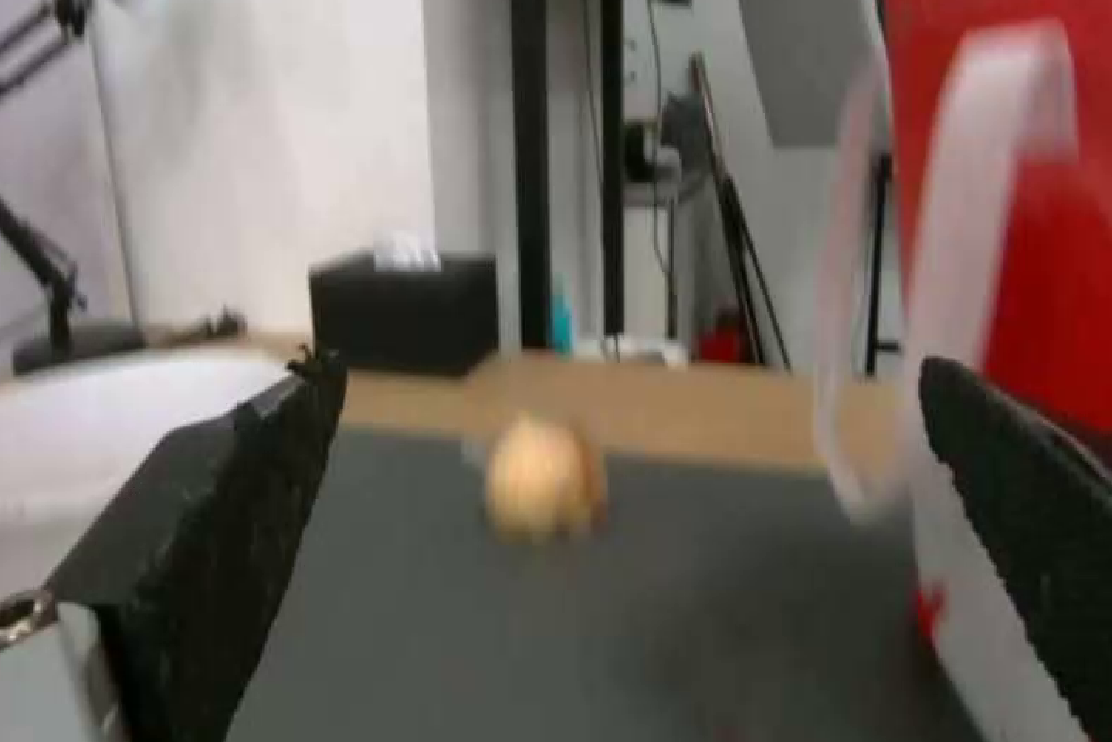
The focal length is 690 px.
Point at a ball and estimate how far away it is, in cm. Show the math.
Pixel: (542, 478)
Endpoints: (485, 478), (604, 478)
Span in the image = 604 - 485 = 119 px
True span ≈ 9.0 cm
Depth = focal length * true span / span in the image = 690 * 9.0 / 119 = 52.2 cm
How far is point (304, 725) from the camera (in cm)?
36.4
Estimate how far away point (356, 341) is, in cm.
84.3
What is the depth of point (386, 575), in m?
0.48
